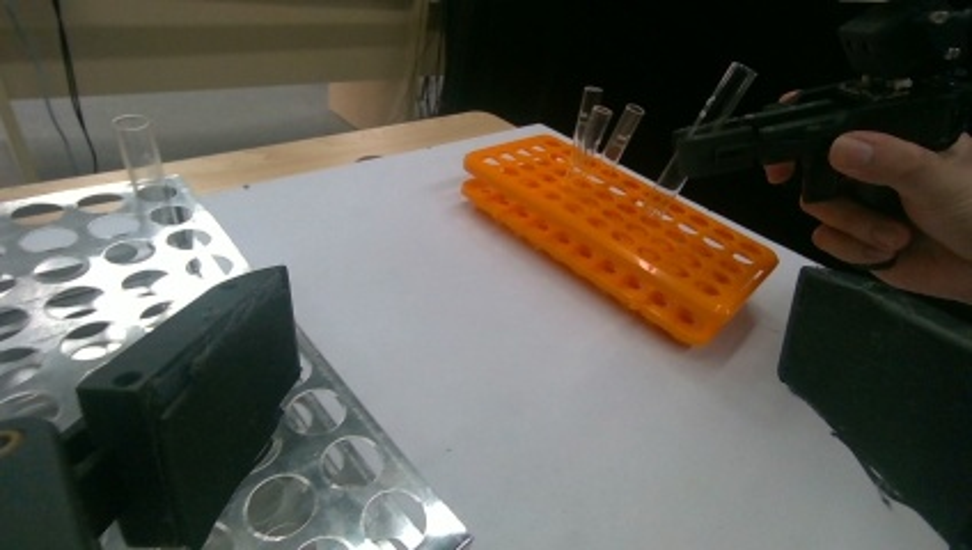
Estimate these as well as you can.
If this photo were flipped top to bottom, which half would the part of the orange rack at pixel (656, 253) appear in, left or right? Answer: Right
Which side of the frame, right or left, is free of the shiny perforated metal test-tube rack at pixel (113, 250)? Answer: Right
